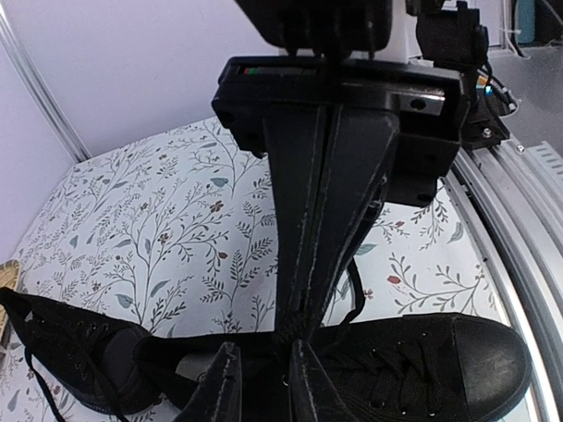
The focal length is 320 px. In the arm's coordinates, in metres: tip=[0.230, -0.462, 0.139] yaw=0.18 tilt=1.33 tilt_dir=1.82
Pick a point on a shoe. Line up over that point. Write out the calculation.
Shoe: pixel (85, 347)
Where the gripper would land: (325, 415)
Gap right in the image ≈ -0.186 m
Gap up in the image ≈ 0.045 m
Image right, in the arm's axes = (cos(yaw), sin(yaw)) = (cos(0.18), sin(0.18)) = (0.984, 0.179)
Image up, in the arm's axes = (-sin(yaw), cos(yaw)) = (-0.179, 0.984)
Move = gap right × image right + gap up × image up = -0.186 × (0.984, 0.179) + 0.045 × (-0.179, 0.984) = (-0.191, 0.011) m
Goal = tip + move = (0.230, -0.462) + (-0.191, 0.011) = (0.039, -0.451) m
Length of the move = √((-0.191)² + 0.011²) = 0.191 m
Lined up before moving (within 0.02 m)? 0.191 ≥ 0.02, so no
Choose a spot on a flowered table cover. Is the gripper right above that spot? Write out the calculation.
Flowered table cover: pixel (154, 236)
Where the gripper would land: (325, 415)
Gap right in the image ≈ -0.185 m
Gap up in the image ≈ 0.217 m
Image right, in the arm's axes = (cos(yaw), sin(yaw)) = (cos(0.18), sin(0.18)) = (0.984, 0.179)
Image up, in the arm's axes = (-sin(yaw), cos(yaw)) = (-0.179, 0.984)
Move = gap right × image right + gap up × image up = -0.185 × (0.984, 0.179) + 0.217 × (-0.179, 0.984) = (-0.221, 0.180) m
Goal = tip + move = (0.230, -0.462) + (-0.221, 0.180) = (0.009, -0.282) m
Length of the move = √((-0.221)² + 0.180²) = 0.285 m
Lined up (within 0.02 m)? 0.285 ≥ 0.02, so no
